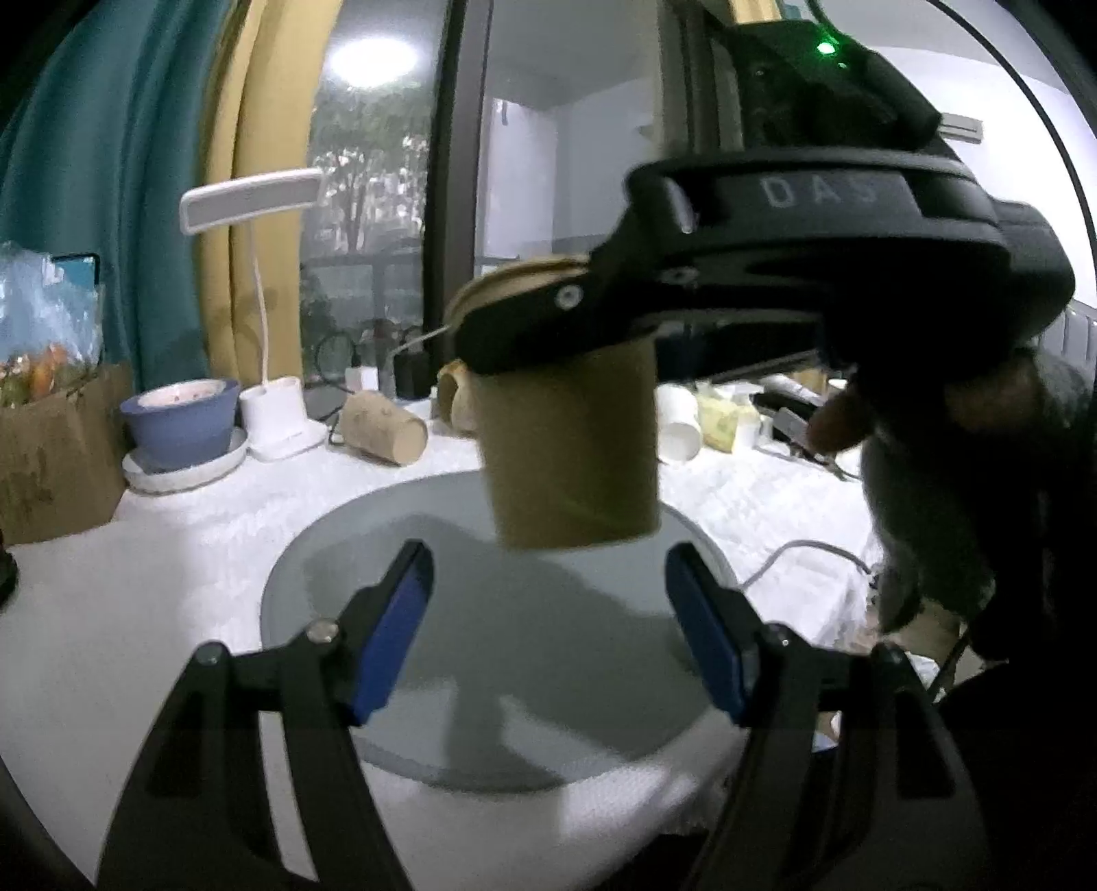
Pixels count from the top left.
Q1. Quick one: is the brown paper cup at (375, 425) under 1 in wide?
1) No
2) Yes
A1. 1

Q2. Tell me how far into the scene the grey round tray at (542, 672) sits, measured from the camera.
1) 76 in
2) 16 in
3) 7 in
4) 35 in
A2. 3

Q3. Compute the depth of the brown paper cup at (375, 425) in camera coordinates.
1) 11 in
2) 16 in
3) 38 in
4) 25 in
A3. 2

